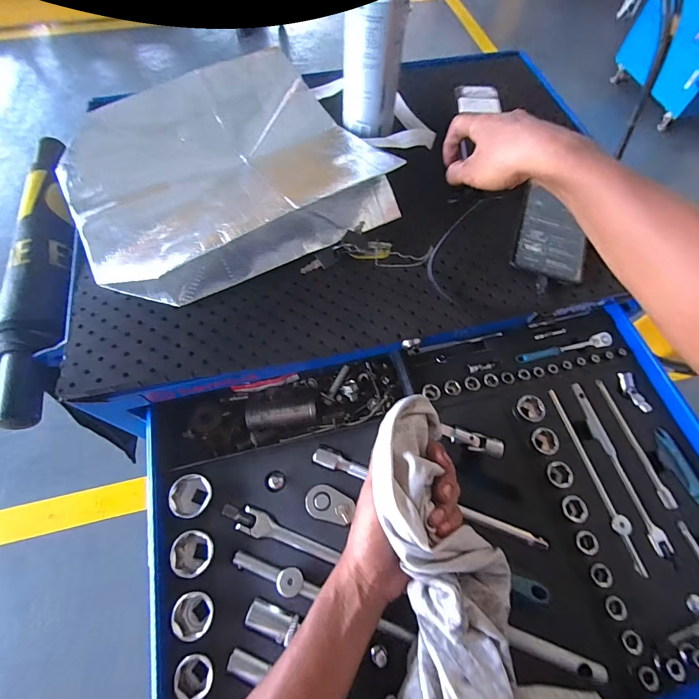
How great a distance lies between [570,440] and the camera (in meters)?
0.419

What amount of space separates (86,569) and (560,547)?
1.413 meters

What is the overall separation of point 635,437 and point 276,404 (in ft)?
1.370

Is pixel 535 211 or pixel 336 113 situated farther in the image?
pixel 336 113

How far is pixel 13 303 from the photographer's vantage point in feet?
1.382

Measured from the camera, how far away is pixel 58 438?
1.322 meters

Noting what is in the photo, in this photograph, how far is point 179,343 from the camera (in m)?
0.358

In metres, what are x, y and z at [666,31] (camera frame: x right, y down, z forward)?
(0.640, -0.642, 0.745)

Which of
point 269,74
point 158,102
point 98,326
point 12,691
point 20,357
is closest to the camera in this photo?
point 98,326

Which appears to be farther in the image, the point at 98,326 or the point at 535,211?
the point at 535,211

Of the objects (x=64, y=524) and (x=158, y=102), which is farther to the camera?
(x=64, y=524)

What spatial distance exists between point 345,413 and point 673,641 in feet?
1.222

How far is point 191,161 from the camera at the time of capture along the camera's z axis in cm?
47.0

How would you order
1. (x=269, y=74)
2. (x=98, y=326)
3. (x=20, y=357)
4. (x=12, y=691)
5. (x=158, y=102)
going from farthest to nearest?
(x=12, y=691)
(x=269, y=74)
(x=158, y=102)
(x=20, y=357)
(x=98, y=326)

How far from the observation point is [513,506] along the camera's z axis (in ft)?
1.270

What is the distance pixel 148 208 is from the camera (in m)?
0.440

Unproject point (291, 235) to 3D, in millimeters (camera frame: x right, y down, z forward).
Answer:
(-65, -128, 413)

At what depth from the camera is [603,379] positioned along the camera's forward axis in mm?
455

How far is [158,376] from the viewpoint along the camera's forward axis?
33.9cm

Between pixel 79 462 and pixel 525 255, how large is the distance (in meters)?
1.597

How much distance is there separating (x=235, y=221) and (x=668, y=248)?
1.213 feet

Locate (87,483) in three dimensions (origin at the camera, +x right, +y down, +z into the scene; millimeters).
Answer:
(-963, 493, 1356)

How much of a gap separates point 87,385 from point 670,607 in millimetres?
582
